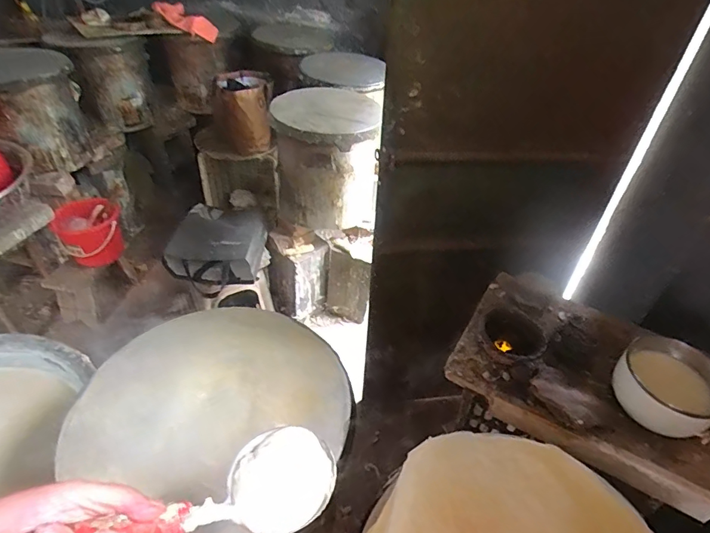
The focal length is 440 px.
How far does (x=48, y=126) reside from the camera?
1.666m

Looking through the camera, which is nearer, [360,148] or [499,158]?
[499,158]

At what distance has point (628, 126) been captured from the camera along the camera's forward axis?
41.62 inches

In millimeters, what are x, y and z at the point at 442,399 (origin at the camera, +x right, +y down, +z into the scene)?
(293, 440, 1431)

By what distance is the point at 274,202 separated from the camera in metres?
1.799

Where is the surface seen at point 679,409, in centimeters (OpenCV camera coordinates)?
(49.2, 21.6, 63.8)

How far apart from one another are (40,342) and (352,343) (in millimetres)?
1420

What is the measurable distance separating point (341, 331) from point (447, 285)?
93.6 cm

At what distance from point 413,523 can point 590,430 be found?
317 millimetres

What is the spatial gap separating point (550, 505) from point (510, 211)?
83.1 cm

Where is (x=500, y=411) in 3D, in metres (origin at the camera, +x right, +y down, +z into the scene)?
(0.242, 0.240, 0.711)

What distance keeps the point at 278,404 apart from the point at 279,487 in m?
0.267

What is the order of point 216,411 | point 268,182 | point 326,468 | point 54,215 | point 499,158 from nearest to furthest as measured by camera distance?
point 326,468, point 216,411, point 499,158, point 54,215, point 268,182

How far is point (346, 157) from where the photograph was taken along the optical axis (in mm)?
1557

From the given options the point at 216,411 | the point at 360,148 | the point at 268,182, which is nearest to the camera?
the point at 216,411

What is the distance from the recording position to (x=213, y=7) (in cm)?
219.0

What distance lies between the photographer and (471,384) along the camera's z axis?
735mm

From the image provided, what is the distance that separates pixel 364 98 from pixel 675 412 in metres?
1.477

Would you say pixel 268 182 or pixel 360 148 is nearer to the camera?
pixel 360 148

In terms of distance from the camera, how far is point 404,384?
4.934ft

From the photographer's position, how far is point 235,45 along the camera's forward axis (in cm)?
204.3

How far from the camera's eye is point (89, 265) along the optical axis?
1869 mm

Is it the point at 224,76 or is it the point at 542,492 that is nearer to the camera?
the point at 542,492
